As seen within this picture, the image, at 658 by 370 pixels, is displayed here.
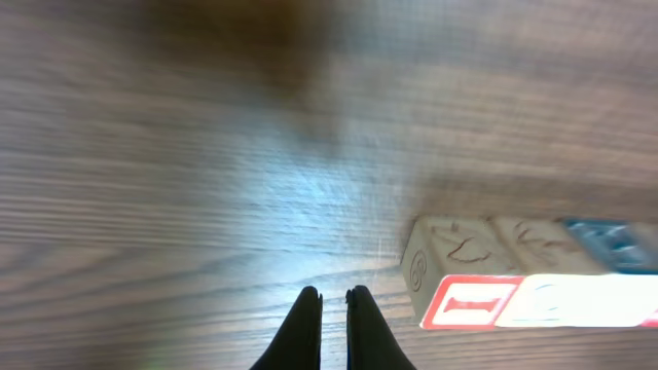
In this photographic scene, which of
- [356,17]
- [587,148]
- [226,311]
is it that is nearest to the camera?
[356,17]

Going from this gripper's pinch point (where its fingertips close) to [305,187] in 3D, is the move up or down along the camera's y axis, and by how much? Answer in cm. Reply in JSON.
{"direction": "up", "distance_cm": 3.3}

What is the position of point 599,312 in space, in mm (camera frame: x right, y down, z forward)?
(100, 47, 123)

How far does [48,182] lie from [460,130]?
0.139 meters

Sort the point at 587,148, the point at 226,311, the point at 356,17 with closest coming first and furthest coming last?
the point at 356,17 < the point at 587,148 < the point at 226,311

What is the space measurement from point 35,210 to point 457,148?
15.0cm

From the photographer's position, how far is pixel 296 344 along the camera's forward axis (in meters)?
0.063

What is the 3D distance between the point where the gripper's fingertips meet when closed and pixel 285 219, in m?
0.042

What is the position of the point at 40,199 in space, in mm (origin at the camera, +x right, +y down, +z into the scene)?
(-101, 5, 115)

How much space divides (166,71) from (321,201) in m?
0.065

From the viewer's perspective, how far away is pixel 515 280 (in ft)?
0.361

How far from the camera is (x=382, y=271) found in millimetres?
148

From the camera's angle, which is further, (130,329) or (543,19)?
(130,329)

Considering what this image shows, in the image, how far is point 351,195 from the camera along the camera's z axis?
123mm

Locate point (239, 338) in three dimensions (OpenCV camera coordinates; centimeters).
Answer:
(-4.7, 7.8, 17.0)

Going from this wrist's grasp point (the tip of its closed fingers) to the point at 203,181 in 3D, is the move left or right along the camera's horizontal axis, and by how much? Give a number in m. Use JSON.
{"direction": "left", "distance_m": 0.043}

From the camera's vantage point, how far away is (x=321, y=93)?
0.330 ft

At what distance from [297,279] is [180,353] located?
0.085m

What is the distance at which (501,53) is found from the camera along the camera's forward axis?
97 millimetres

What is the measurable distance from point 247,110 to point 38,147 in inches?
2.67

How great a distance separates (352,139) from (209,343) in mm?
134

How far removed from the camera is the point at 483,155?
0.383ft

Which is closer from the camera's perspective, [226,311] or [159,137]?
[159,137]

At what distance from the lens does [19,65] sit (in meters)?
0.091

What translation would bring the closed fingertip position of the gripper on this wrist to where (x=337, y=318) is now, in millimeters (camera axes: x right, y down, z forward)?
(5, 32, 70)

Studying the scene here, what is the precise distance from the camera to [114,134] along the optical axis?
103 mm
